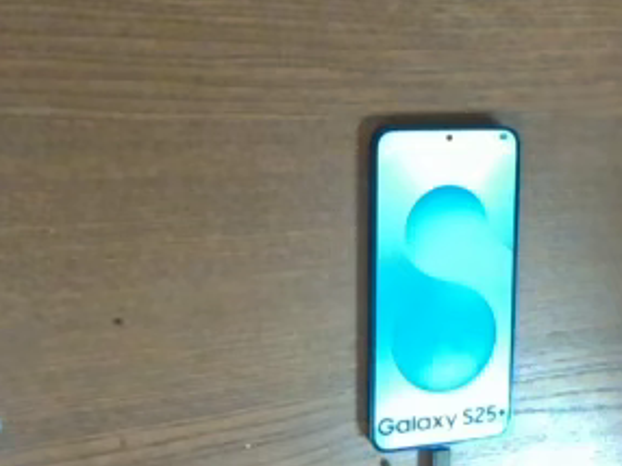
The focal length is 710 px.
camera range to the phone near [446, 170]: 337mm
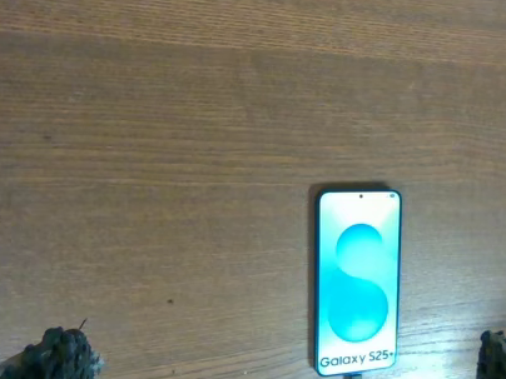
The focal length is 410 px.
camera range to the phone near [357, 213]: 336mm
